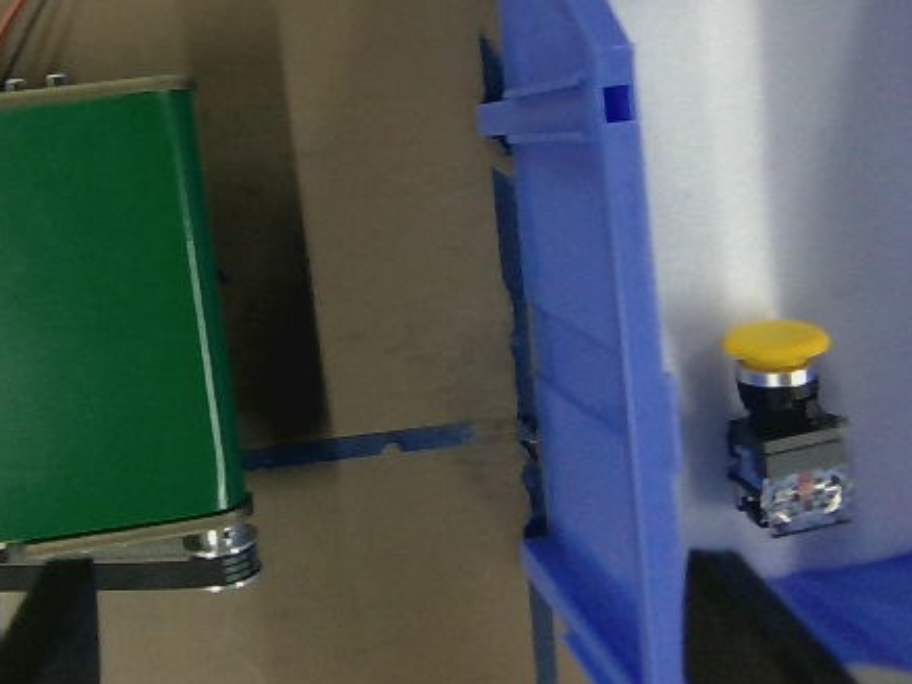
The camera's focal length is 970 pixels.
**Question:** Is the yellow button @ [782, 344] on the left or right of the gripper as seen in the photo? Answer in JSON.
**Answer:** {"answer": "right"}

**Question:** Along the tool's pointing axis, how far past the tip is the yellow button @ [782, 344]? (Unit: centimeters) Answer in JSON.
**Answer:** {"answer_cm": 20.8}

